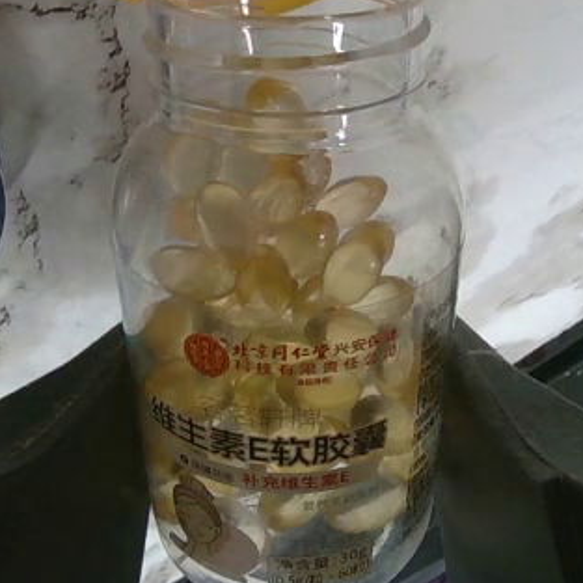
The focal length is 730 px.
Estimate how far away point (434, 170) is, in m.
0.099
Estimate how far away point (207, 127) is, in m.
0.090
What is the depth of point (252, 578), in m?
0.109
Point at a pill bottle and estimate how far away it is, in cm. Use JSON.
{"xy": [289, 200], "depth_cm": 8.8}
